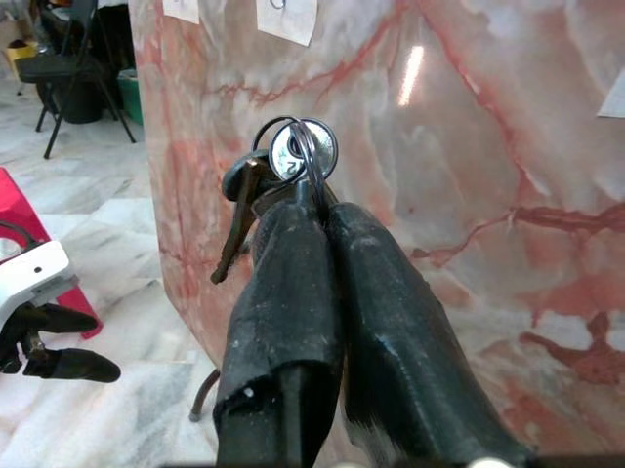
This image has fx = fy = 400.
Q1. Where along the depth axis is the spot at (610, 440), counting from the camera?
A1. Looks like 21.1 cm.

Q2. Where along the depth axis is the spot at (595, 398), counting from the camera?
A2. Looks like 21.2 cm.

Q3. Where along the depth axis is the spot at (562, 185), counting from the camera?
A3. Looks like 20.0 cm.

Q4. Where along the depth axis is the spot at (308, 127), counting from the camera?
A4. Looks like 10.9 cm.

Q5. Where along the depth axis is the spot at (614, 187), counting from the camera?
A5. Looks like 18.3 cm.

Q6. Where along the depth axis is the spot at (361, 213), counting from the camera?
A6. Looks like 8.8 cm.

